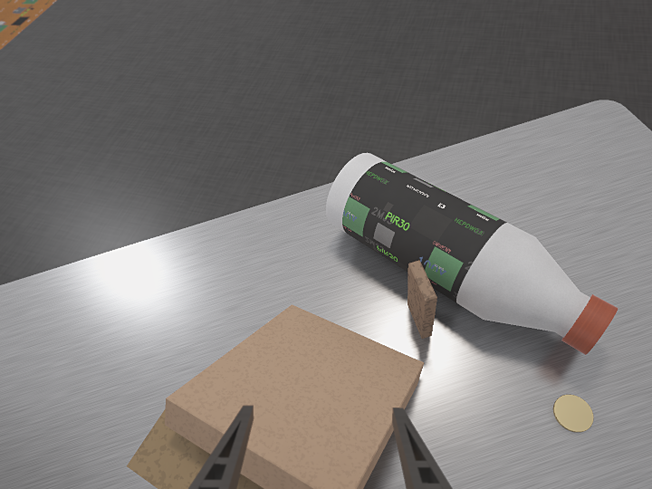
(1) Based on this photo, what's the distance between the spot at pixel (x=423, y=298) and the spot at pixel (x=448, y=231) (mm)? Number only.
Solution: 44
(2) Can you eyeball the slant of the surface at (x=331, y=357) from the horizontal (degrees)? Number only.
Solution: 37
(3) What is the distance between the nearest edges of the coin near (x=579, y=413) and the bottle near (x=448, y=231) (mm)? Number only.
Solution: 25
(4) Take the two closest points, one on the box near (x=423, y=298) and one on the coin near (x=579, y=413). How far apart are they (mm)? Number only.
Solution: 74
